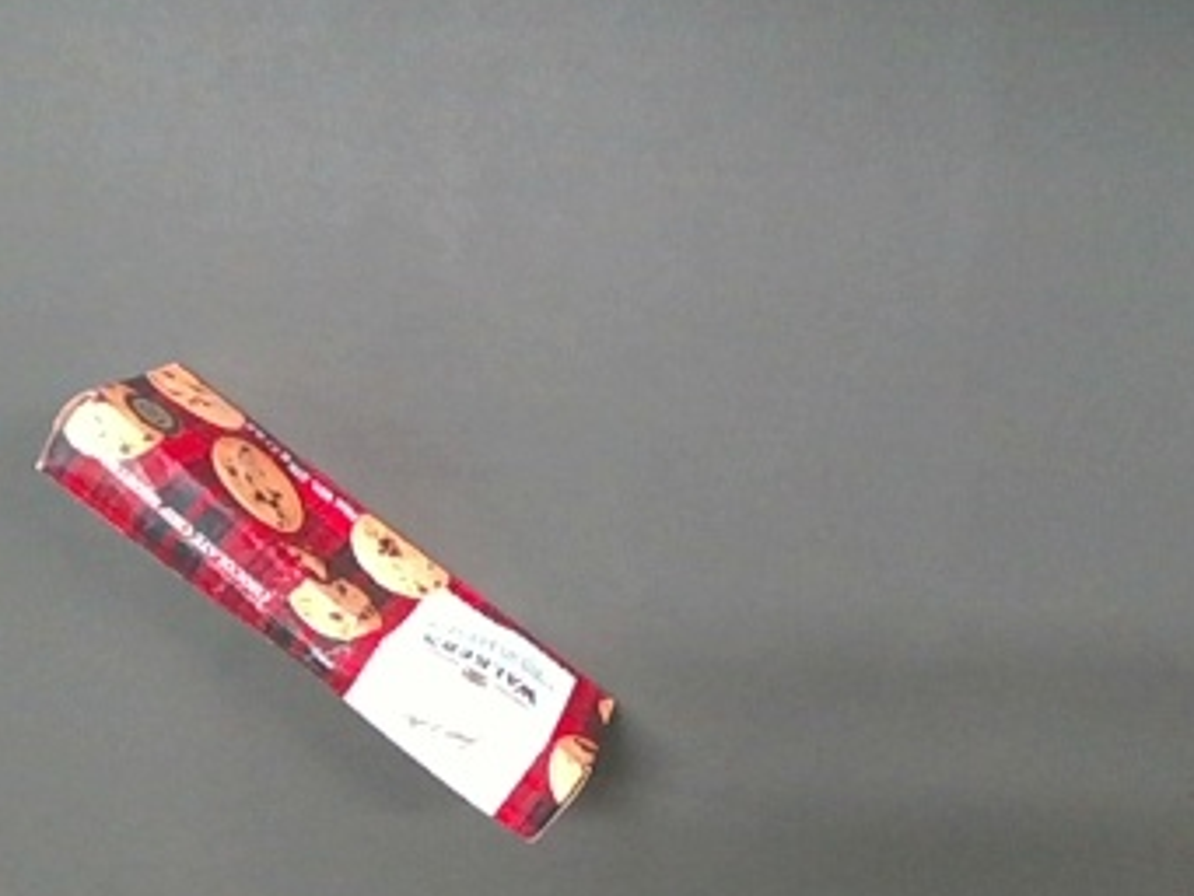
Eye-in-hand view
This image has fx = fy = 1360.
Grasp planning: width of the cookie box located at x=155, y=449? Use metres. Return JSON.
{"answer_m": 0.065}

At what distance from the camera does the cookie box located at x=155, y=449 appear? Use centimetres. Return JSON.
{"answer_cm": 50.6}

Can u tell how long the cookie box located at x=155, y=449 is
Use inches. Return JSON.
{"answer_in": 9.7}

